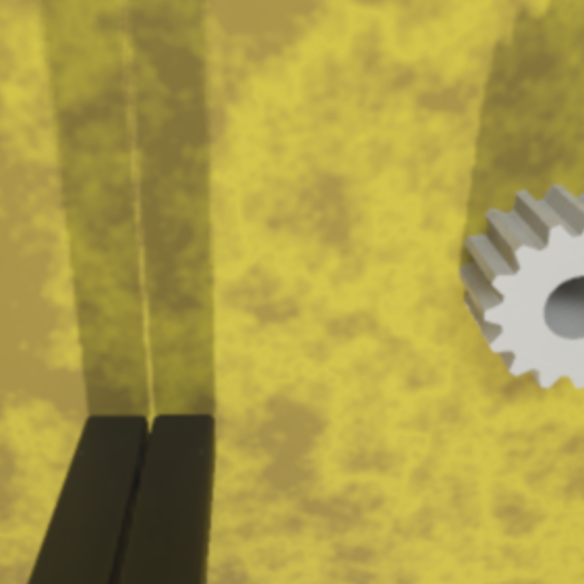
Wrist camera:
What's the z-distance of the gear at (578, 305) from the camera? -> 14.5 centimeters
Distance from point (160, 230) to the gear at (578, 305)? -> 7.6 centimeters
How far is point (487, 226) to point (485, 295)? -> 1.5 centimeters
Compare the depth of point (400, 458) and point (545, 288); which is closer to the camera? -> Point (545, 288)
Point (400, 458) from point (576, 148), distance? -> 7.1 centimeters
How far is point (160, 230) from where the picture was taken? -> 14.3 centimeters
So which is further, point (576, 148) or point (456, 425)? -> Point (456, 425)
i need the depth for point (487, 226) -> 14.6 centimeters
